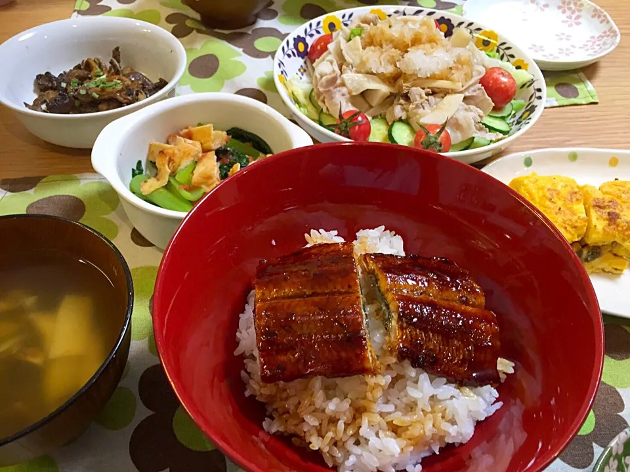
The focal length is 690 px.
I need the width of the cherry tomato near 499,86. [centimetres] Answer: 2.9 cm
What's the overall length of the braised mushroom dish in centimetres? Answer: 9.8 cm
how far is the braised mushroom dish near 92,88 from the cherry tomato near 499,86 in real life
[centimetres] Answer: 28.7 cm
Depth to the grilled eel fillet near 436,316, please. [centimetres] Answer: 32.9 cm
